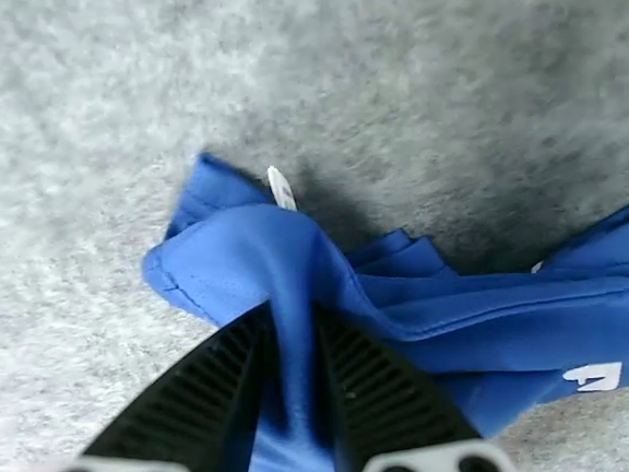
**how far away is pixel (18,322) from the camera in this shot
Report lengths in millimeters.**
around 162 millimeters

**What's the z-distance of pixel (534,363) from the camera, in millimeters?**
around 149 millimeters

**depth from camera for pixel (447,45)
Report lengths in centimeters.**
around 11.6 centimeters

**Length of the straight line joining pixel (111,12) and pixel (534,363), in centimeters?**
around 14.5 centimeters

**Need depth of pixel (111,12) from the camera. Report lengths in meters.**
around 0.107 meters

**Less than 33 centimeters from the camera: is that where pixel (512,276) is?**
yep

